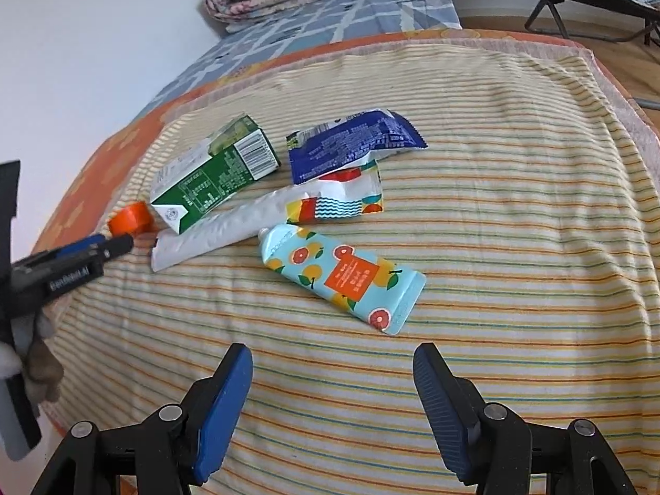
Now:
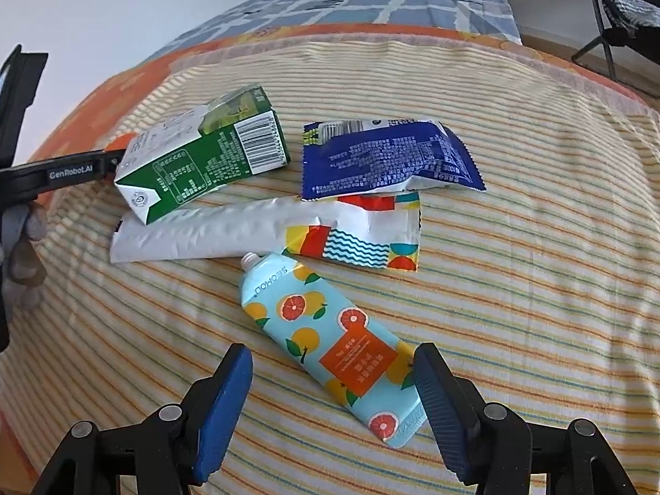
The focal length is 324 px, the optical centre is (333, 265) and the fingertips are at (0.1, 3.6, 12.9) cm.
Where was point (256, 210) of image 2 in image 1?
[262, 201]
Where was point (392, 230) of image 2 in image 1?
[361, 189]
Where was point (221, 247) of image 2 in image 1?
[241, 232]
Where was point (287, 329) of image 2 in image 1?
[298, 268]
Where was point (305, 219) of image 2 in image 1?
[298, 196]
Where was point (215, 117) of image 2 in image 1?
[218, 143]
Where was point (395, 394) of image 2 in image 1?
[383, 294]
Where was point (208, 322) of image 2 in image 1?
[241, 286]
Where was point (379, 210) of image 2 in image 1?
[350, 179]
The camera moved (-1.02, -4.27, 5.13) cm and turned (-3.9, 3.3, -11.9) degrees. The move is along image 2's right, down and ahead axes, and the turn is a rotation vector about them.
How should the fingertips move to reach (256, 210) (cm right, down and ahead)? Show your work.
Match in image 1: (262, 201)
Lens distortion: small
With the camera's turn undone = (262, 201) rotated by (3.9, -3.3, 11.9) degrees = (258, 161)
Shift in y = 161 - 210 = -49 px
Pixels from centre = 161 - 265 = -104 px
Depth = (focal length · move down - pixels from centre · move ahead) / shift = (324 · (-4.27) - (-104) · 5.13) / (-49) = (-1383.48 - (-533.52)) / (-49) = -849.96 / (-49) = 17.3 cm
Right of the camera = (x - centre x) · depth / focal length = (256 - 333) · 17.3 / 324 = -4.1 cm
Down from the camera = (y - centre y) · depth / focal length = (210 - 265) · 17.3 / 324 = -2.9 cm
From the fingertips = (right, down, depth) - fingertips = (-4.1, -2.9, 17.3) - (0.1, 3.6, 12.9) = (-4.2, -6.5, 4.4) cm
Between the fingers? no
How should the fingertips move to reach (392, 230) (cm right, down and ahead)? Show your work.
Match in image 1: (361, 189)
Lens distortion: small
With the camera's turn undone = (361, 189) rotated by (3.9, -3.3, 11.9) degrees = (360, 172)
Shift in y = 172 - 230 = -58 px
Pixels from centre = 172 - 265 = -93 px
Depth = (focal length · move down - pixels from centre · move ahead) / shift = (324 · (-4.27) - (-93) · 5.13) / (-58) = (-1383.48 - (-477.09)) / (-58) = -906.39 / (-58) = 15.6 cm
Right of the camera = (x - centre x) · depth / focal length = (392 - 333) · 15.6 / 324 = 2.8 cm
Down from the camera = (y - centre y) · depth / focal length = (230 - 265) · 15.6 / 324 = -1.7 cm
From the fingertips = (right, down, depth) - fingertips = (2.8, -1.7, 15.6) - (0.1, 3.6, 12.9) = (2.7, -5.3, 2.7) cm
Between the fingers? no
